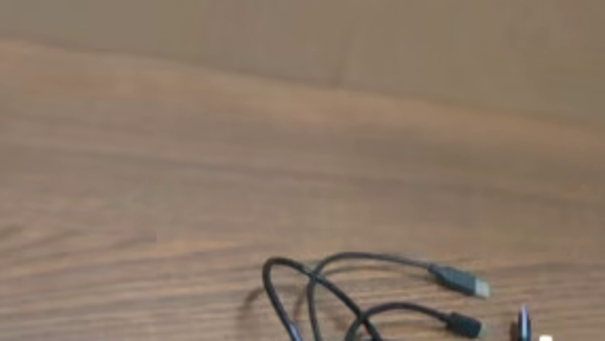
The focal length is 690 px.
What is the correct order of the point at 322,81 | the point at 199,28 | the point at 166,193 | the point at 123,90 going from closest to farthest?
the point at 166,193
the point at 123,90
the point at 199,28
the point at 322,81

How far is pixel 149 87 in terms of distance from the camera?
60.7 cm

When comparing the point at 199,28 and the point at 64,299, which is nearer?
the point at 64,299

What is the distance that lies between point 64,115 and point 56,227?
131 mm

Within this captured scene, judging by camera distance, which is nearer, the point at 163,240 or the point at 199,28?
the point at 163,240

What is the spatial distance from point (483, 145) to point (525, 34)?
13.8 cm

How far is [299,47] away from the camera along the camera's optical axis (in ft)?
2.271

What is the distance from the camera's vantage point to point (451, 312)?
469mm

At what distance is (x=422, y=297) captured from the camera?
492 millimetres

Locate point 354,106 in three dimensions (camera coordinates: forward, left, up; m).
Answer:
(0.696, -0.052, 0.064)

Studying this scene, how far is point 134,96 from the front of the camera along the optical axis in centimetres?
58.7

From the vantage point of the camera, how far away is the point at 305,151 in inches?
23.61

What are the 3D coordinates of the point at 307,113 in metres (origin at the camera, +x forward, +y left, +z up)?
(0.654, -0.005, 0.054)

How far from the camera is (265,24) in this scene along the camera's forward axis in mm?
667

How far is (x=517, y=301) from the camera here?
521mm

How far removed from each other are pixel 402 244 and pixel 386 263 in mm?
33

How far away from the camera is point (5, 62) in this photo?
568 mm

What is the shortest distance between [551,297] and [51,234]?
371mm

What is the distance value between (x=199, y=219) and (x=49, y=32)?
25.9 centimetres

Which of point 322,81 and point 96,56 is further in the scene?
point 322,81

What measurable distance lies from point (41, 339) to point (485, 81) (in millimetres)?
571

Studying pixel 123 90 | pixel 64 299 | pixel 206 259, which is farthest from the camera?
pixel 123 90

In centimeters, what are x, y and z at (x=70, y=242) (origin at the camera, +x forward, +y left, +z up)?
(43.0, 14.5, -4.5)
